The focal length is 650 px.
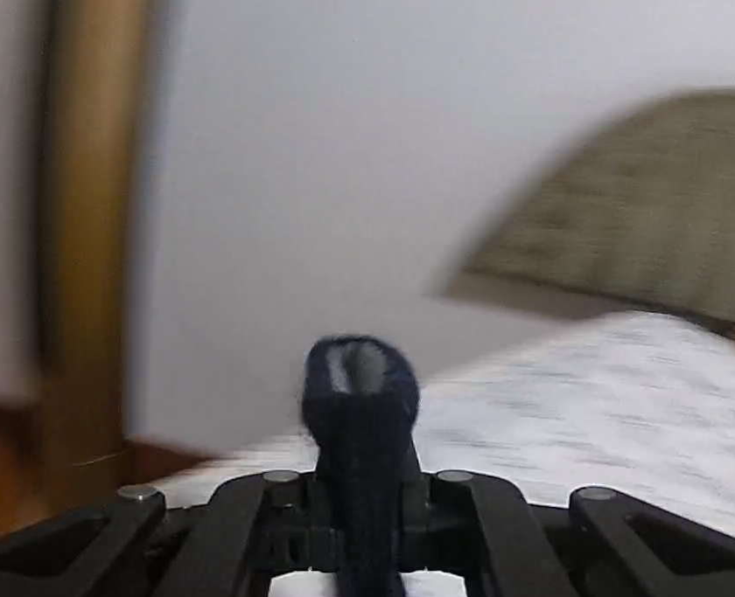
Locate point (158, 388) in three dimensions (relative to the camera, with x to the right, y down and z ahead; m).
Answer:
(-0.309, 0.134, 0.929)

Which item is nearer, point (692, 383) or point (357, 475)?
point (357, 475)

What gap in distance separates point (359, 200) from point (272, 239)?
0.12 metres

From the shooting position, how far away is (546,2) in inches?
27.40

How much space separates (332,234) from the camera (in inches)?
32.15

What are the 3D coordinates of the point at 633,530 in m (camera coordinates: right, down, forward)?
(0.038, 0.033, 0.083)

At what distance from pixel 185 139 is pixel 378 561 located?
2.410 feet

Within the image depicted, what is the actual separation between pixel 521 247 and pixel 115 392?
20.34 inches

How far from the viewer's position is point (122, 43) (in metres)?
0.55

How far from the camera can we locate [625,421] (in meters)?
0.46

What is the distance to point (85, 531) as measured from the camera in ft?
0.25

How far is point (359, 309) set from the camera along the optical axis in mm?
861

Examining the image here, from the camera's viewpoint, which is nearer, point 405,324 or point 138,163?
point 138,163

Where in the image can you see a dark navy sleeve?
[363,380]

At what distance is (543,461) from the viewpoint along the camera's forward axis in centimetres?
39.5

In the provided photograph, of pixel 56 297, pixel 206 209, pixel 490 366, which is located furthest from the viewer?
pixel 206 209

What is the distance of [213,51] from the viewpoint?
0.72 meters

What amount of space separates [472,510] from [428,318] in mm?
771
